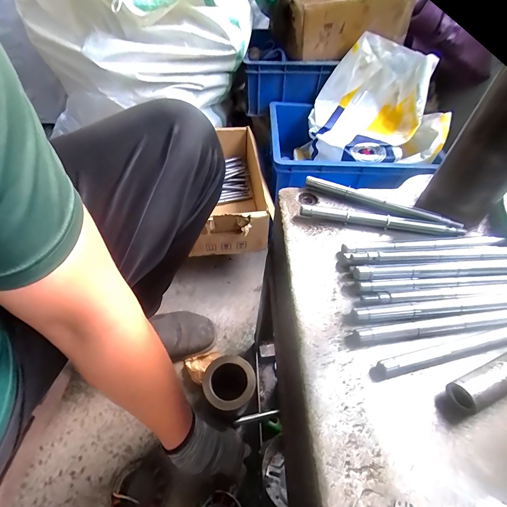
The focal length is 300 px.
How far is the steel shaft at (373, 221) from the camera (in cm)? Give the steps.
Edges: (299, 210), (466, 233)
Physical size ≈ 16.9 cm
Apparent size = √((466 - 299)² + (233 - 210)²) = 169 px
Depth = focal length · physical size / apparent size = 300 · 16.9 / 169 = 30.0 cm
